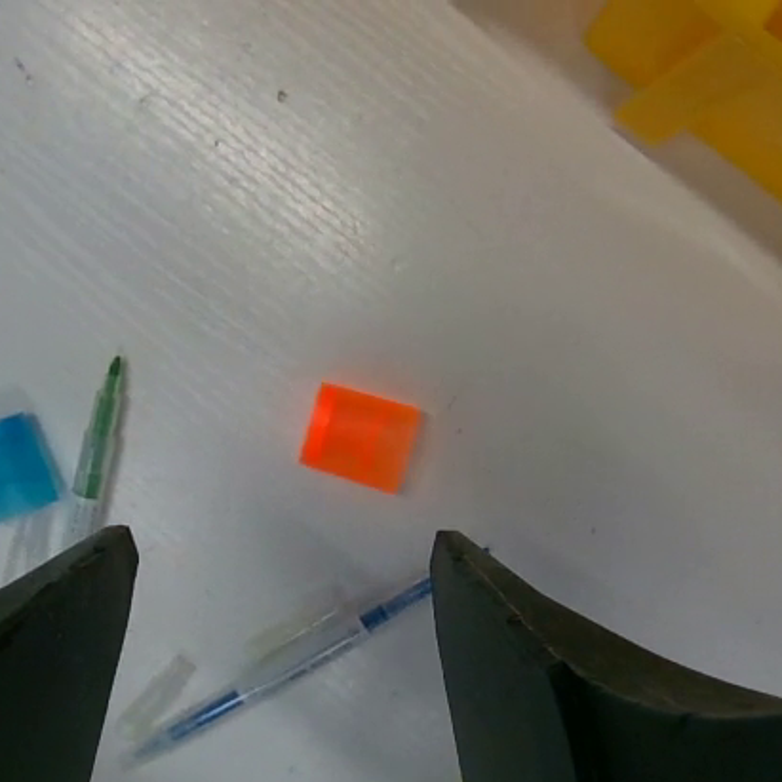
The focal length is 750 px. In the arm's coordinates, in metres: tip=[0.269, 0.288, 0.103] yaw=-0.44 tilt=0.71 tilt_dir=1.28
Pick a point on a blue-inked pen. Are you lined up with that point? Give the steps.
Blue-inked pen: at (292, 657)
Where the gripper would land if lowered vertically: (323, 471)
Error right in the image ≈ -0.011 m
Error up in the image ≈ -0.064 m
Image right, in the arm's axes = (cos(yaw), sin(yaw)) = (cos(-0.44), sin(-0.44)) = (0.905, -0.426)
Image up, in the arm's axes = (-sin(yaw), cos(yaw)) = (0.426, 0.905)
Move = error right × image right + error up × image up = -0.011 × (0.905, -0.426) + (-0.064) × (0.426, 0.905) = (-0.037, -0.053) m
Target = tip + move = (0.269, 0.288) + (-0.037, -0.053) = (0.232, 0.235) m
Length of the move = √((-0.037)² + (-0.053)²) = 0.065 m
Lined up (within 0.02 m)? 0.065 ≥ 0.02, so no
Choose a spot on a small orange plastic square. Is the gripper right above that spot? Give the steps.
Small orange plastic square: at (364, 436)
Where the gripper would land if lowered vertically: (323, 471)
Error right in the image ≈ 0.011 m
Error up in the image ≈ 0.011 m
Image right, in the arm's axes = (cos(yaw), sin(yaw)) = (cos(-0.44), sin(-0.44)) = (0.905, -0.426)
Image up, in the arm's axes = (-sin(yaw), cos(yaw)) = (0.426, 0.905)
Move = error right × image right + error up × image up = 0.011 × (0.905, -0.426) + 0.011 × (0.426, 0.905) = (0.015, 0.005) m
Target = tip + move = (0.269, 0.288) + (0.015, 0.005) = (0.284, 0.293) m
Length of the move = √(0.015² + 0.005²) = 0.016 m
Lined up (within 0.02 m)? 0.016 < 0.02, so yes
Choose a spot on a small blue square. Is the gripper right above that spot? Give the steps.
Small blue square: at (2, 470)
Where the gripper would land if lowered vertically: (323, 471)
Error right in the image ≈ -0.101 m
Error up in the image ≈ -0.001 m
Image right, in the arm's axes = (cos(yaw), sin(yaw)) = (cos(-0.44), sin(-0.44)) = (0.905, -0.426)
Image up, in the arm's axes = (-sin(yaw), cos(yaw)) = (0.426, 0.905)
Move = error right × image right + error up × image up = -0.101 × (0.905, -0.426) + (-0.001) × (0.426, 0.905) = (-0.092, 0.042) m
Target = tip + move = (0.269, 0.288) + (-0.092, 0.042) = (0.177, 0.330) m
Length of the move = √((-0.092)² + 0.042²) = 0.101 m
Lined up (within 0.02 m)? 0.101 ≥ 0.02, so no
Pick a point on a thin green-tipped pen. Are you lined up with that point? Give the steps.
Thin green-tipped pen: at (97, 429)
Where the gripper would land if lowered vertically: (323, 471)
Error right in the image ≈ -0.071 m
Error up in the image ≈ 0.012 m
Image right, in the arm's axes = (cos(yaw), sin(yaw)) = (cos(-0.44), sin(-0.44)) = (0.905, -0.426)
Image up, in the arm's axes = (-sin(yaw), cos(yaw)) = (0.426, 0.905)
Move = error right × image right + error up × image up = -0.071 × (0.905, -0.426) + 0.012 × (0.426, 0.905) = (-0.059, 0.041) m
Target = tip + move = (0.269, 0.288) + (-0.059, 0.041) = (0.210, 0.329) m
Length of the move = √((-0.059)² + 0.041²) = 0.072 m
Lined up (within 0.02 m)? 0.072 ≥ 0.02, so no
